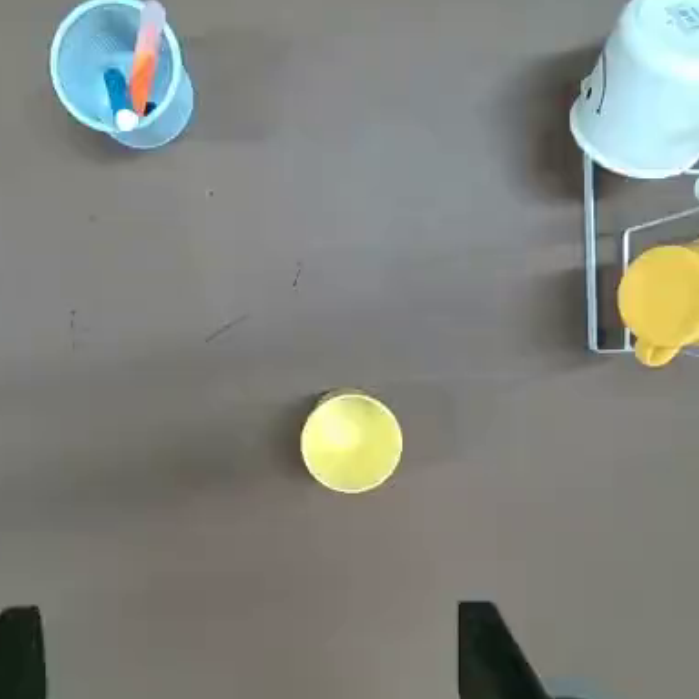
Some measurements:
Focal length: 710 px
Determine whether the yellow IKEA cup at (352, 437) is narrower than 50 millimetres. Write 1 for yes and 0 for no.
0
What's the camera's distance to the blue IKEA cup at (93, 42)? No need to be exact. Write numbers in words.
five hundred ten millimetres
